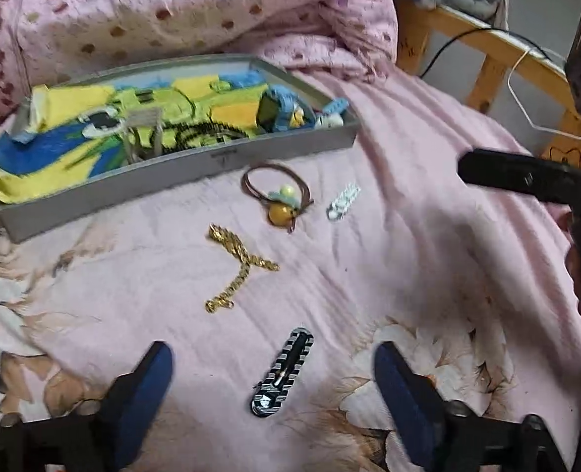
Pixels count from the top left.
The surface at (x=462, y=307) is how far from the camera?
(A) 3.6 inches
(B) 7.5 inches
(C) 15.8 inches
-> B
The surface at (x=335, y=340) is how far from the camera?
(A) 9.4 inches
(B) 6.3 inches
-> B
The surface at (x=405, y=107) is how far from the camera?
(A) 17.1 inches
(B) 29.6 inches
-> A
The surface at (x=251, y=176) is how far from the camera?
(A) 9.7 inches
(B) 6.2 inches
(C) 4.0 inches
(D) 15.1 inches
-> A
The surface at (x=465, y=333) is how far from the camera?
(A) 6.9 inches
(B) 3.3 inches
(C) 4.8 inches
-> A
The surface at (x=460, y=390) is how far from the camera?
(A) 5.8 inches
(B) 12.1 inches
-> A
